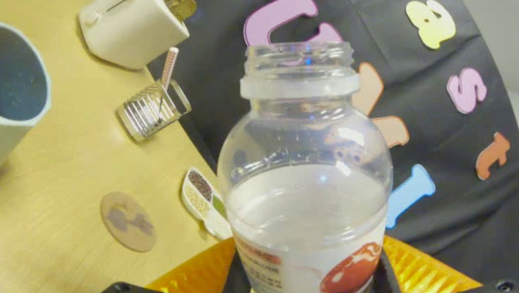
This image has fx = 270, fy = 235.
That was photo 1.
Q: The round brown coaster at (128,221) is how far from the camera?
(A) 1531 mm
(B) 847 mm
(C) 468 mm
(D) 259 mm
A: (D)
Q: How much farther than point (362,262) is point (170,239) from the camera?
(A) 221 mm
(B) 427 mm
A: (A)
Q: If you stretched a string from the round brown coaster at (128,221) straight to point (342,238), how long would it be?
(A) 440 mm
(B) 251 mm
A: (B)
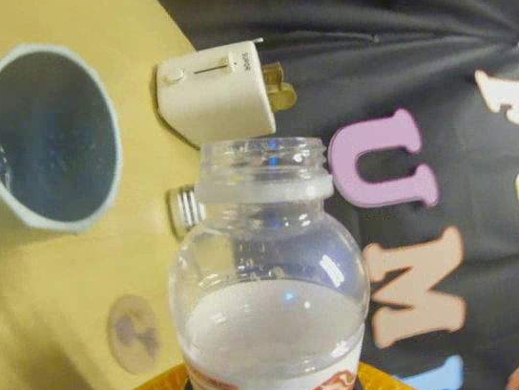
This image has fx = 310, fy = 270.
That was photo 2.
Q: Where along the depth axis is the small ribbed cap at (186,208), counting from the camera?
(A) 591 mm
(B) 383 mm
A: (B)
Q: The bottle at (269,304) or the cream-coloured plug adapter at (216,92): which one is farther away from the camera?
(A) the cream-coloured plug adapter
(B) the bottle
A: (A)
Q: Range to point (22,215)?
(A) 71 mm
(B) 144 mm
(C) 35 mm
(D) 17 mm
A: (A)
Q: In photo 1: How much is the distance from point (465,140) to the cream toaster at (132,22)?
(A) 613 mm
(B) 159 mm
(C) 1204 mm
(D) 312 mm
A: (C)
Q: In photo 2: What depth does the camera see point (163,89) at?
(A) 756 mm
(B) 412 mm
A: (B)
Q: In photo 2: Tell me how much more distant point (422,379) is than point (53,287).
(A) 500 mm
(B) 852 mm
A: (A)
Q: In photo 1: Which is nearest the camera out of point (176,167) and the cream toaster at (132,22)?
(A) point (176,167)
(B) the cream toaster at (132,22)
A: (B)
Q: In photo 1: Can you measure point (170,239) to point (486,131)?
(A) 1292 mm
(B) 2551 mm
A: (A)
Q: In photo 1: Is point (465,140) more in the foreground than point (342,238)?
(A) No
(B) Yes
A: (A)
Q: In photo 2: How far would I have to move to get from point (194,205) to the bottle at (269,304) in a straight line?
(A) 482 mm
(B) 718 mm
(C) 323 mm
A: (C)
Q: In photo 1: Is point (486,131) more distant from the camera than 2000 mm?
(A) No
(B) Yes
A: (A)
